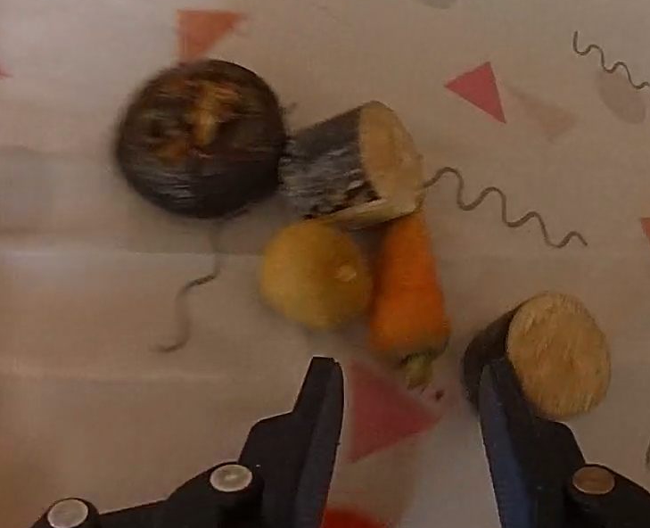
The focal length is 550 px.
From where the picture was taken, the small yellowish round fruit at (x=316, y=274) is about 13.4 cm away.
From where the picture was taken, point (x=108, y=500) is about 12.1 cm away.
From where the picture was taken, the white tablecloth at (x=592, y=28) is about 22.7 cm away.
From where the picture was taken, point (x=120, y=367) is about 13.3 cm away.
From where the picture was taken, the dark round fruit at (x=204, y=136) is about 13.6 cm away.
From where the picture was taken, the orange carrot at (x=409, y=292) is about 14.2 cm away.
